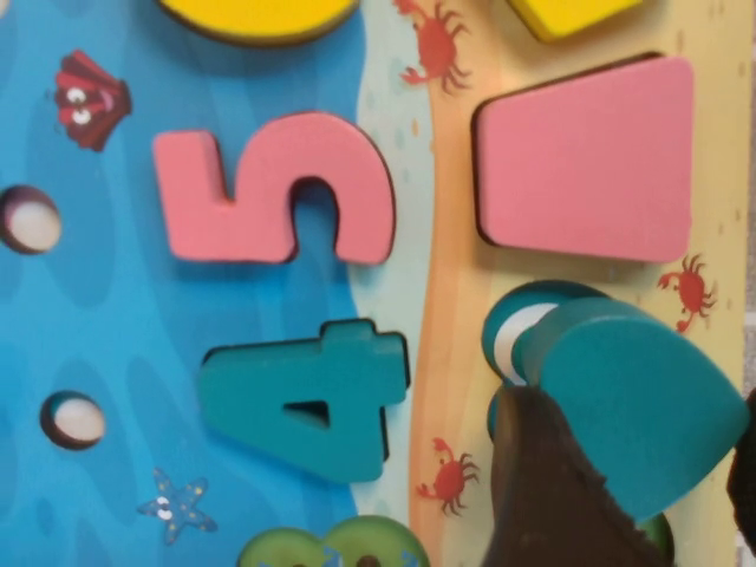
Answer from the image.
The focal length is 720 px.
Prompt: How wide should I open the fingers to get around the pink trapezoid? [centimeters]
Response: 3.4 centimeters.

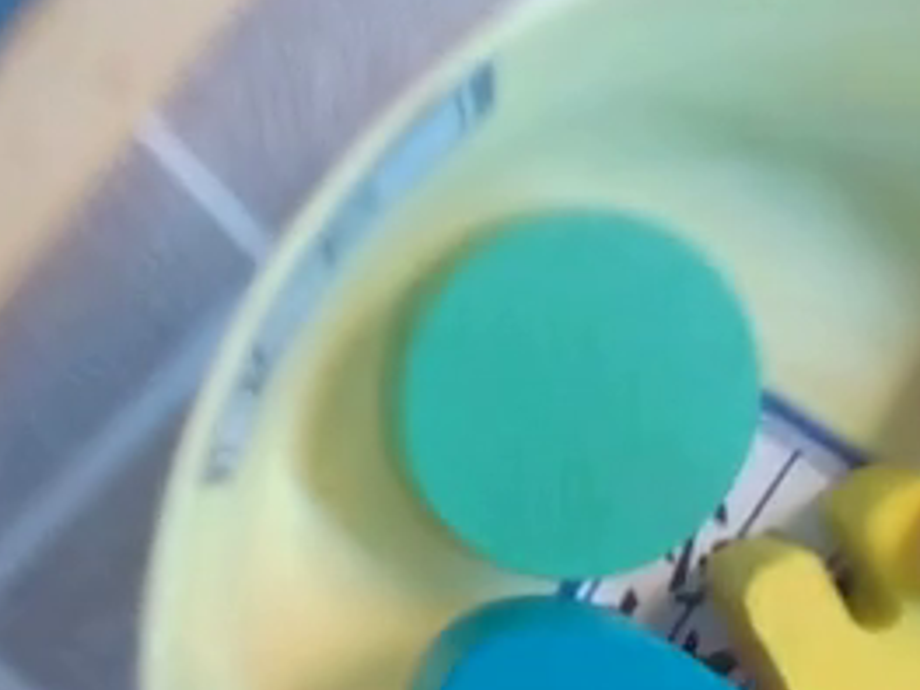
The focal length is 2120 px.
Prompt: How wide should I open the fingers to get around the green disc?
A) 1.6 centimeters
B) 3.4 centimeters
Response: B

